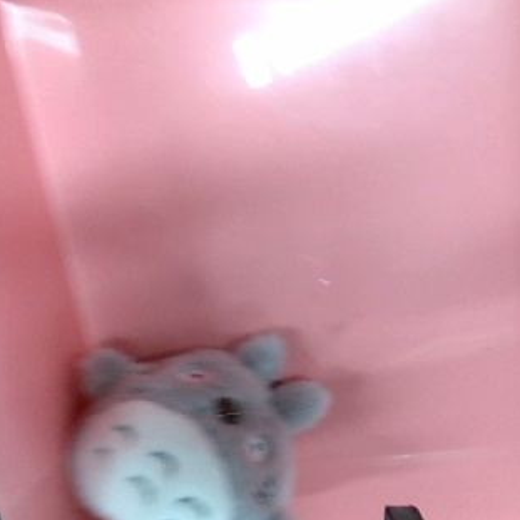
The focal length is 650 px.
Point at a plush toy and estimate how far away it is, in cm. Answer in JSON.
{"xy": [183, 447], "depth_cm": 24.5}
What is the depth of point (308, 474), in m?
0.315
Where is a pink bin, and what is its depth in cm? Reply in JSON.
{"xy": [430, 129], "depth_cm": 26.1}
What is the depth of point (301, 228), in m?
0.278
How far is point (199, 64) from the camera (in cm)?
26.0
